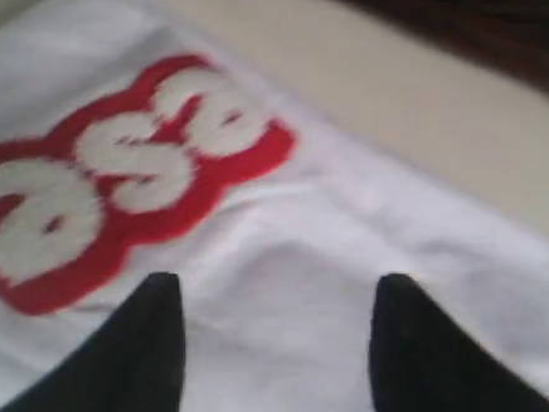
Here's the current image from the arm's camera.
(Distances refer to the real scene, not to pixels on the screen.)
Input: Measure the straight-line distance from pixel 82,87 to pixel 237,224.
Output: About 92 mm.
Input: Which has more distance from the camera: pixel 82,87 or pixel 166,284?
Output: Pixel 82,87.
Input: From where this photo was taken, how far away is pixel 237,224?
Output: About 261 mm.
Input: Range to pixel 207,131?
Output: About 263 mm.
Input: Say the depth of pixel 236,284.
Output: About 254 mm.
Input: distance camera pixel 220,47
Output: About 295 mm.
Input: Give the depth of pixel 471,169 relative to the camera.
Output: About 266 mm.
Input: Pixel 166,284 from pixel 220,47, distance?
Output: About 206 mm.
